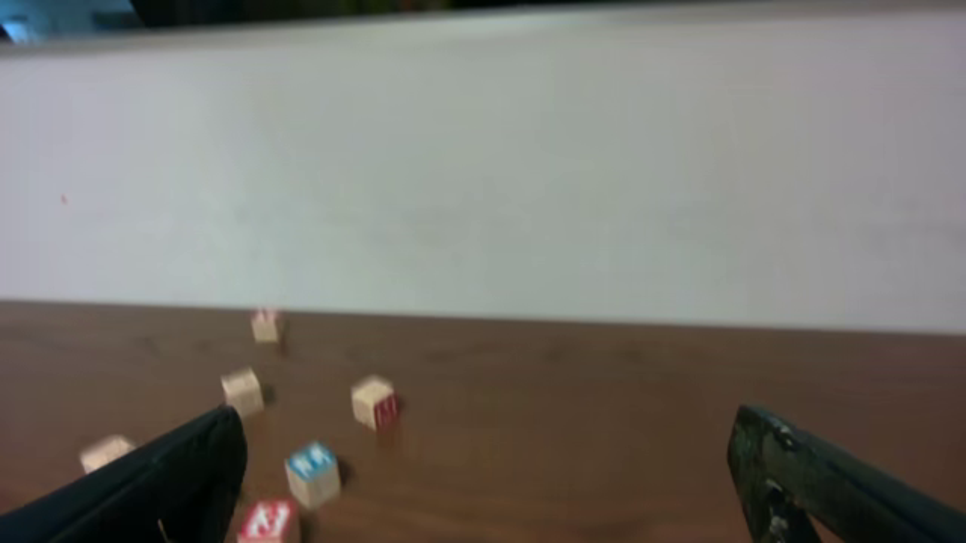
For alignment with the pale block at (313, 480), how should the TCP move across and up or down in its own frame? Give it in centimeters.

left: 12.6 centimeters, down: 22.7 centimeters

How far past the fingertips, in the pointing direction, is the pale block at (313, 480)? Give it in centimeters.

19.6 centimeters

